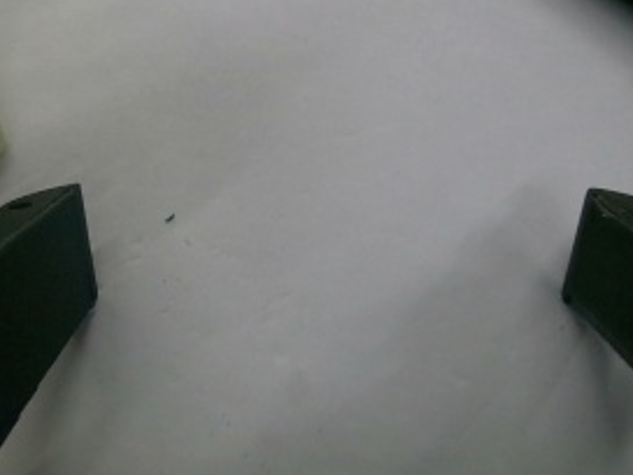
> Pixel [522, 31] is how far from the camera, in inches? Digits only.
5.1
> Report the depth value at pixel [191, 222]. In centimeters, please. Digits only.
10.3
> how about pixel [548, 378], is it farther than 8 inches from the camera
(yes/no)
no
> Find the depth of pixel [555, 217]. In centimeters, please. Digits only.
10.8
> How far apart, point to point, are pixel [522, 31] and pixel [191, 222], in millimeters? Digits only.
96
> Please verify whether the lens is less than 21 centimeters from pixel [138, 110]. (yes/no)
yes
